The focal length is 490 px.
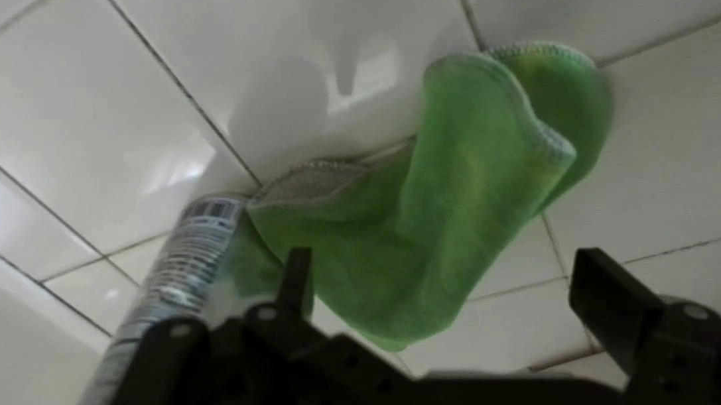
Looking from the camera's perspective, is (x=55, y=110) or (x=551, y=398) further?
(x=55, y=110)

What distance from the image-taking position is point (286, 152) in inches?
8.48

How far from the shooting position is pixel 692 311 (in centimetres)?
11.6

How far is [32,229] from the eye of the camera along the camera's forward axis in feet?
0.848

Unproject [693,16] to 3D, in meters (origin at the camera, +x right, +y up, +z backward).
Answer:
(0.112, 0.062, -0.166)

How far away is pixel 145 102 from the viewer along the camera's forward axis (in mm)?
203

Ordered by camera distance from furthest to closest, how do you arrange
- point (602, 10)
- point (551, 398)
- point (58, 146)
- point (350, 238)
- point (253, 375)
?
point (58, 146), point (350, 238), point (602, 10), point (253, 375), point (551, 398)

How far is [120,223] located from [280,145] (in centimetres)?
10.4

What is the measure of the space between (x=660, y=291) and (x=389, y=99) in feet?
0.593

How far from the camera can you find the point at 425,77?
184 millimetres

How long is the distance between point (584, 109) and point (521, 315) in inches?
5.49

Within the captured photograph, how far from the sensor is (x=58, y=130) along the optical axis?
0.708 feet

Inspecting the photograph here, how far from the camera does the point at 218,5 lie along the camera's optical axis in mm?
175

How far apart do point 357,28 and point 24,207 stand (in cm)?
19.7

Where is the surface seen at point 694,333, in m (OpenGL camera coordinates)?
(0.073, -0.029, -0.107)

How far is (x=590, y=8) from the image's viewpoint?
0.167 metres

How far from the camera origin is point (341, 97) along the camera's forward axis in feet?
0.643

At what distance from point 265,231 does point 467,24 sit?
116 millimetres

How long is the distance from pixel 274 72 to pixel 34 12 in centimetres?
9.1

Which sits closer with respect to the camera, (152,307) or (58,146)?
(152,307)

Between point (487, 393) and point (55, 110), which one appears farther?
point (55, 110)

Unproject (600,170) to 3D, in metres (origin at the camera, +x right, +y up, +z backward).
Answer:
(0.102, 0.014, -0.209)

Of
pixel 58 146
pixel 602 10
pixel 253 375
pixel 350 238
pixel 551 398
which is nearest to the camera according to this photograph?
pixel 551 398
